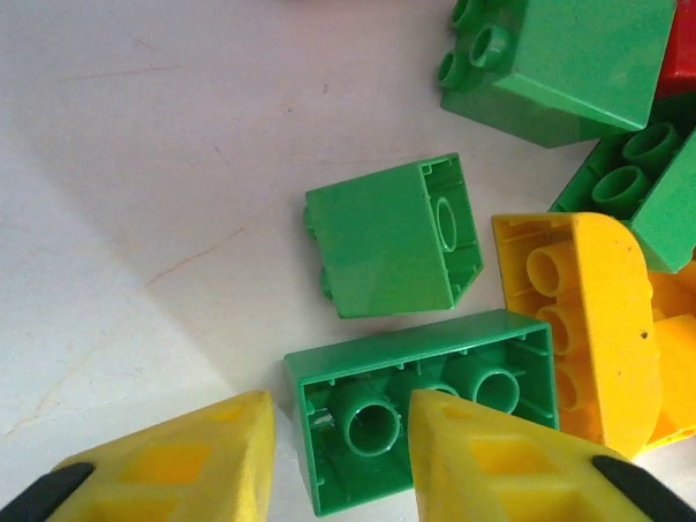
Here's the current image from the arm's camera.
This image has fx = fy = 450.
If x increases rightward in the image, is the image x of the green brick seen at (393, 231) minus the image x of the green lego seen at (554, 60) negative or positive? -> negative
If you removed whichever of the green brick seen at (393, 231) or the green lego seen at (554, 60) is further left in the image, which would remain? -> the green lego
Cropping away the lower part of the picture bit by bit, which of the green lego seen at (554, 60) or the green brick seen at (393, 231) is the last to remain? -> the green lego
